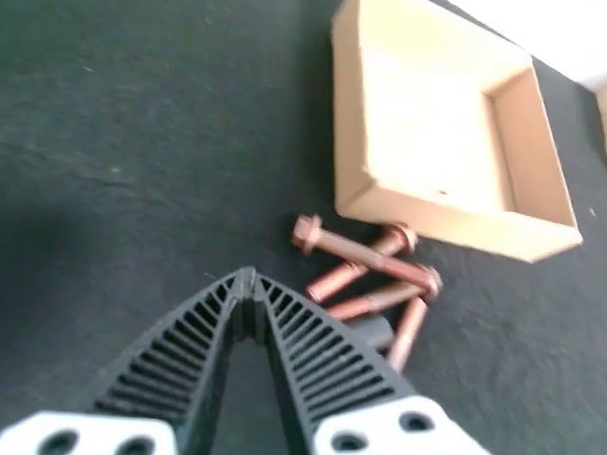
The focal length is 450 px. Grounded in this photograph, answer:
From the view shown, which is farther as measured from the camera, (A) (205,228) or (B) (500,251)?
(B) (500,251)

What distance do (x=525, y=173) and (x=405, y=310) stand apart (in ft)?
0.501

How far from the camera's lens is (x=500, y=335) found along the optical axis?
0.849 feet

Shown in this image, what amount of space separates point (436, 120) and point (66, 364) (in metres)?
0.265

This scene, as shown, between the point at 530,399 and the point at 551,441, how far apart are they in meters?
0.024

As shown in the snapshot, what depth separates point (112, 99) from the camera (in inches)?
8.82

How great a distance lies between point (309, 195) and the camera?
0.247 metres

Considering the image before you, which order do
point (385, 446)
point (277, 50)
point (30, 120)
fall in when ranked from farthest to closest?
point (277, 50) > point (30, 120) > point (385, 446)

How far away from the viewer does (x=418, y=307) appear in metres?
0.236

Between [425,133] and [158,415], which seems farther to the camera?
[425,133]

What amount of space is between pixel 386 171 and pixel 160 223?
0.140 meters

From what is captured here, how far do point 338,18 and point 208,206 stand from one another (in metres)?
0.176

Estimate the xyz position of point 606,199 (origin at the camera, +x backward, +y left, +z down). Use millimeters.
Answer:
(-357, -241, -22)

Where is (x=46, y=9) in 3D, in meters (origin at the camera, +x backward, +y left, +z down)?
(-0.232, 0.133, -0.113)

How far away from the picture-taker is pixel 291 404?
0.283ft

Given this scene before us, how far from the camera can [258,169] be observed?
0.791 feet

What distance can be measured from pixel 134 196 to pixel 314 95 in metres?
0.131

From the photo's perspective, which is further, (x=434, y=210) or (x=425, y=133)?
(x=425, y=133)

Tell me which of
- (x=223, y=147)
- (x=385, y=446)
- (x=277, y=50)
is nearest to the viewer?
(x=385, y=446)

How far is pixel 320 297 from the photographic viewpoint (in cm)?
21.8

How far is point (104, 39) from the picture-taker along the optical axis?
0.238 meters

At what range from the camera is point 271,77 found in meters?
0.273

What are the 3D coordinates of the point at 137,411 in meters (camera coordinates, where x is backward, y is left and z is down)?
(-0.081, 0.030, 0.033)
